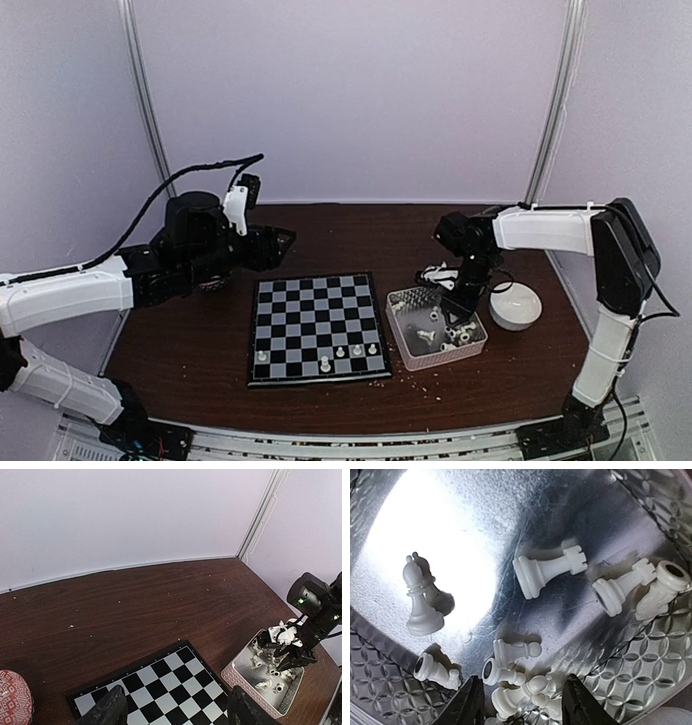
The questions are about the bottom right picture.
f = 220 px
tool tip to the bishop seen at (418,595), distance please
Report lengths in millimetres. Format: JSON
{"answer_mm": 64}

